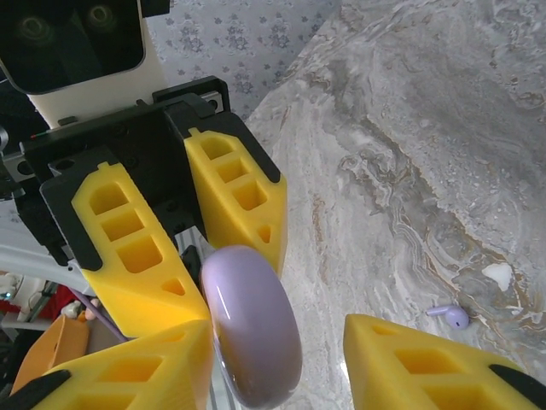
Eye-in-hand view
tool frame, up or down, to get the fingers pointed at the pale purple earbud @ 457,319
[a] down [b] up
[a]
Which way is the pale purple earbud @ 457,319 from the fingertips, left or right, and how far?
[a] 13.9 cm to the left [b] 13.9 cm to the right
[b]
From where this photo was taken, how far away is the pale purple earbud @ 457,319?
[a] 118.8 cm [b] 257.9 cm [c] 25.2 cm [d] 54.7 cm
[c]
